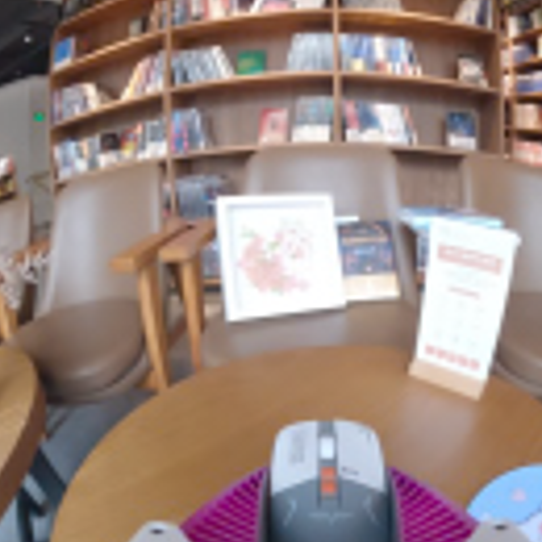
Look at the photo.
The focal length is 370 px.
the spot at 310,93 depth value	187.7 cm
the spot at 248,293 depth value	84.1 cm
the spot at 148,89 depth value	171.7 cm
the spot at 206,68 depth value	166.4 cm
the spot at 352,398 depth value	42.0 cm
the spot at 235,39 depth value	179.0 cm
